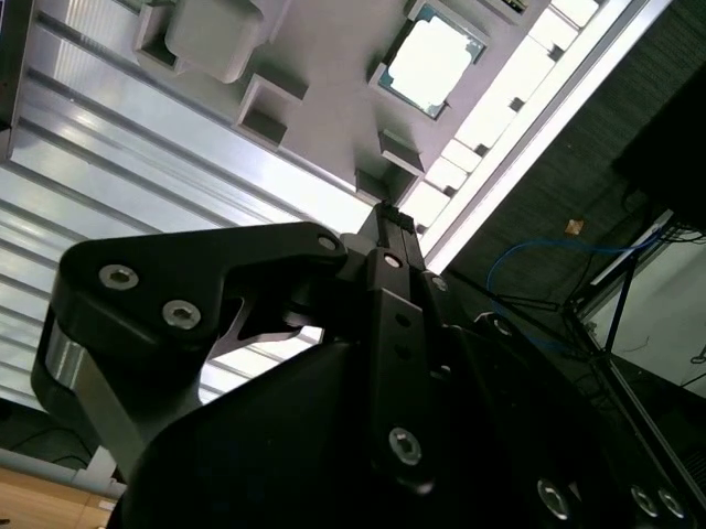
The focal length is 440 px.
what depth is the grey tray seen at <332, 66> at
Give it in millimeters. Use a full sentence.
The distance between the lens and the grey tray seen at <332, 66> is 294 mm.
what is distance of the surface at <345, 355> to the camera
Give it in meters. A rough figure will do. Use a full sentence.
Seen from the camera, the surface at <345, 355> lies at a depth of 0.09 m.
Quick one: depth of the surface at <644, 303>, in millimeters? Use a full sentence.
Relative to the camera, the surface at <644, 303> sits at a depth of 1227 mm.
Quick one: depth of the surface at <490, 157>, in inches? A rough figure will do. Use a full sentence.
Measured from the camera, the surface at <490, 157> is 13 in away.
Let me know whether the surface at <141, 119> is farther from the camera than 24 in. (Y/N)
N
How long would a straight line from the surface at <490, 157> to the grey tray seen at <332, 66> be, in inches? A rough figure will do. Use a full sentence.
The segment joining the surface at <490, 157> and the grey tray seen at <332, 66> has a length of 5 in.
